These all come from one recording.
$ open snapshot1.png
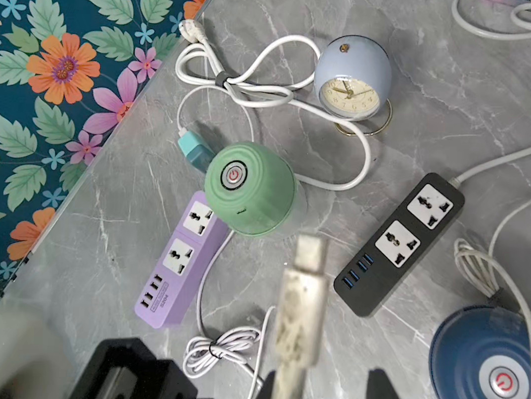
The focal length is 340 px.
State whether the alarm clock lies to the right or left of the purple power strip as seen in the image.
Right.
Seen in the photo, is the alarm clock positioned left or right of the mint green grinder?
Right.
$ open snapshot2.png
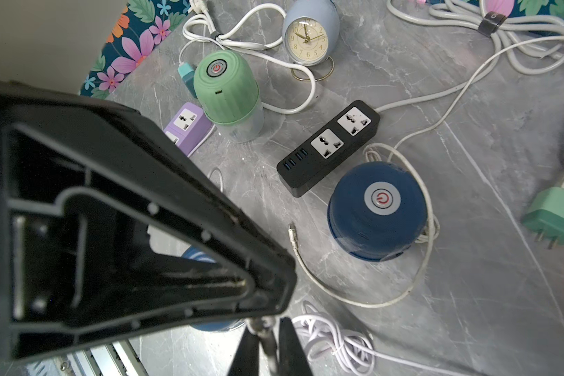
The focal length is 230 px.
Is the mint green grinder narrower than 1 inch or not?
No.
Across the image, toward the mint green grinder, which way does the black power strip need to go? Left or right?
Left.
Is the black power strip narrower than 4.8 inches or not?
Yes.
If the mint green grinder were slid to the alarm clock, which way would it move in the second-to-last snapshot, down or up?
Up.
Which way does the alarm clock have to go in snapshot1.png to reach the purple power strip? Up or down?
Down.
